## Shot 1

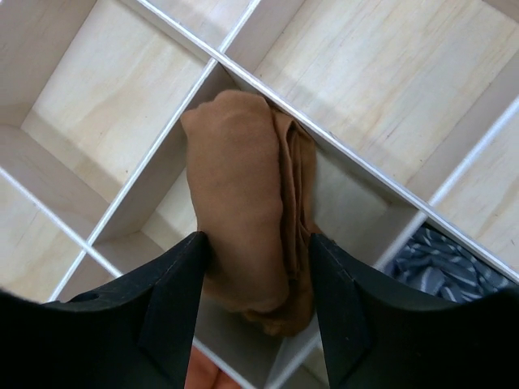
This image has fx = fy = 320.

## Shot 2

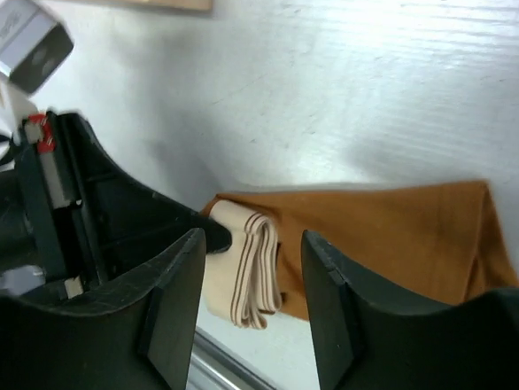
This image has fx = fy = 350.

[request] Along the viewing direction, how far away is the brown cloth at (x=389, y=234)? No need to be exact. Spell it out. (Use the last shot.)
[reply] nineteen centimetres
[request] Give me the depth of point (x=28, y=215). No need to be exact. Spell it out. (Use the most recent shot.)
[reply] seventeen centimetres
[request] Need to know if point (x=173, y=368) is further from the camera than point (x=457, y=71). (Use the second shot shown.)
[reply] no
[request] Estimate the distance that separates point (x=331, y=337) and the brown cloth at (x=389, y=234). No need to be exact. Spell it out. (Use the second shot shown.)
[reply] eleven centimetres
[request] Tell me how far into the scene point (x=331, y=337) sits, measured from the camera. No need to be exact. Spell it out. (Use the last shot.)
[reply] nine centimetres
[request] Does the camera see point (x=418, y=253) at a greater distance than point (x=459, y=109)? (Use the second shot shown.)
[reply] yes
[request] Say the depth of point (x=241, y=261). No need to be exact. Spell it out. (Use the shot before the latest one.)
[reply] thirteen centimetres
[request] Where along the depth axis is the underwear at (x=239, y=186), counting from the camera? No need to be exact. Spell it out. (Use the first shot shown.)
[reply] thirteen centimetres
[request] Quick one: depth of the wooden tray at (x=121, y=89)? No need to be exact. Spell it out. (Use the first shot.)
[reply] nineteen centimetres
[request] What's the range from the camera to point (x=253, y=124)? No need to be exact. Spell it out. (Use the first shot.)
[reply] thirteen centimetres
